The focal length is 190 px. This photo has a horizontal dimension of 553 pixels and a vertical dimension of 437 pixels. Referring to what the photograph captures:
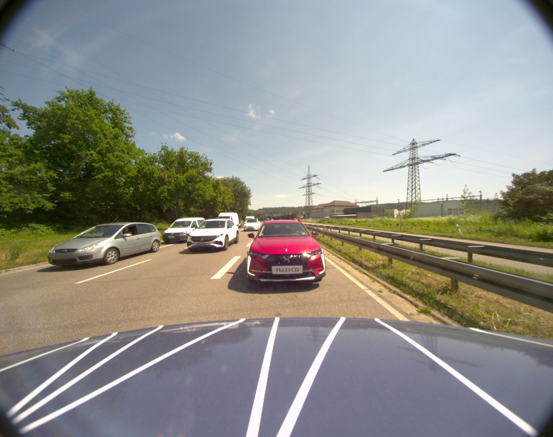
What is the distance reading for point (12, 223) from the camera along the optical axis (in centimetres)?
1602

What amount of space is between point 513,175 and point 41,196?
47.7 meters

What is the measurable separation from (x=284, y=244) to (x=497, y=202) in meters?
30.7

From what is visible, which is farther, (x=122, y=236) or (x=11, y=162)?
(x=11, y=162)

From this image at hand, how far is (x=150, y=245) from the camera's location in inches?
374

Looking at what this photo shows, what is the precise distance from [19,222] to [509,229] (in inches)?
1544

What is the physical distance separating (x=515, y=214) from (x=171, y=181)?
34.9m

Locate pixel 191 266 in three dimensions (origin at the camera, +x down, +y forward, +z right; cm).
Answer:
(169, 715, -317)

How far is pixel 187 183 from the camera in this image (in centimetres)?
2152

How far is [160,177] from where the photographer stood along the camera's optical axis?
20.2 meters

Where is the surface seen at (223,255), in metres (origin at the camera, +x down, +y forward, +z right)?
(1.66, 9.17, -2.57)

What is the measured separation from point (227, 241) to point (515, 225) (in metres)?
23.2

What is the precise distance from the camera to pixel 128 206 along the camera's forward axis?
33.0m

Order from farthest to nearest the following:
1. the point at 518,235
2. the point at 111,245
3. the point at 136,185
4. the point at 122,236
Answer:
1. the point at 136,185
2. the point at 518,235
3. the point at 122,236
4. the point at 111,245

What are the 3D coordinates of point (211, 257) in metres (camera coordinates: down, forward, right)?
(1.64, 8.64, -2.93)

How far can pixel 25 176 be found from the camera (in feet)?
50.4

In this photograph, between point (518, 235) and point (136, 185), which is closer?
point (518, 235)

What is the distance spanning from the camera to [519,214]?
19008 millimetres

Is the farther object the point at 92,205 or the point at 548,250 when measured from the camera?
the point at 92,205

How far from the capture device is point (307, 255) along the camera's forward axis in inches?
165

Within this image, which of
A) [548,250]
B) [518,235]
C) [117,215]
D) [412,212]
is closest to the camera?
[548,250]

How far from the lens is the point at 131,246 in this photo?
8201 millimetres

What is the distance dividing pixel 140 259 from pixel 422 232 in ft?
83.6
